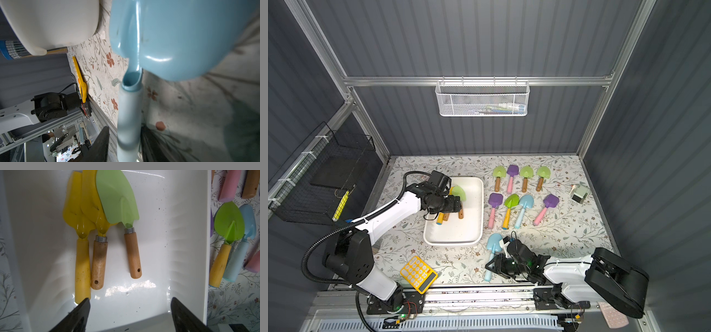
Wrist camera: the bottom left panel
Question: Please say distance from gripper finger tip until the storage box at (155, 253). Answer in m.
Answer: 0.122

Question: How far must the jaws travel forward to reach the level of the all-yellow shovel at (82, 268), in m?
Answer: 0.050

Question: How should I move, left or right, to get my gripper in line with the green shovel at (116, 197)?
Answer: left

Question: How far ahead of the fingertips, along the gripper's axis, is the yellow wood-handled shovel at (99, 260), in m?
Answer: 0.058

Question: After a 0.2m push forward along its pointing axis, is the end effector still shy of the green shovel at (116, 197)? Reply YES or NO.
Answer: NO.

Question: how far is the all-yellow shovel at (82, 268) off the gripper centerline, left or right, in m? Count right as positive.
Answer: -0.072

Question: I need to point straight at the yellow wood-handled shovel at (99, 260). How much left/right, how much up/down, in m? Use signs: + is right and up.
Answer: [-0.048, 0.011]

